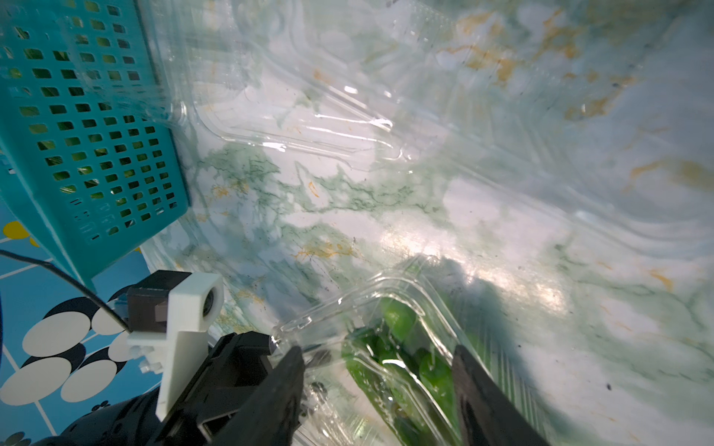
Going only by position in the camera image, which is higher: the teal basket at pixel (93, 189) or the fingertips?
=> the teal basket at pixel (93, 189)
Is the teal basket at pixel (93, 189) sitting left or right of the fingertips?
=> left
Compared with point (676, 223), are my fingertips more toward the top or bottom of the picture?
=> bottom
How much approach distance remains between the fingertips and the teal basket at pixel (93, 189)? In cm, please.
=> 13.0
